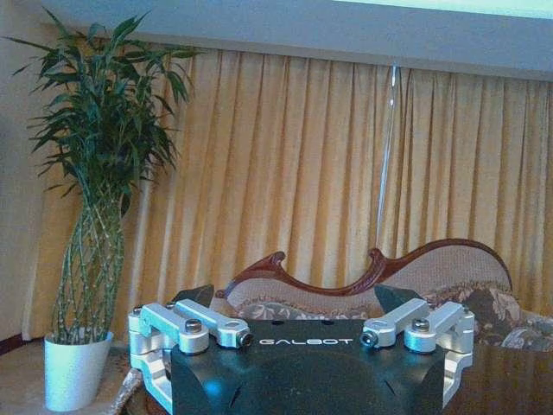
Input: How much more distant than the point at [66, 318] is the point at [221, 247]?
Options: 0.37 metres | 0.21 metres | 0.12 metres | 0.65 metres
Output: 0.65 metres
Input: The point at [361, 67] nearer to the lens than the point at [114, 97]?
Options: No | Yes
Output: No
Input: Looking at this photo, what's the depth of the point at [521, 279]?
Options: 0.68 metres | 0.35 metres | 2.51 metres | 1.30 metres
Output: 2.51 metres
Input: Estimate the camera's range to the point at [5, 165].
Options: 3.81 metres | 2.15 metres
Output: 2.15 metres
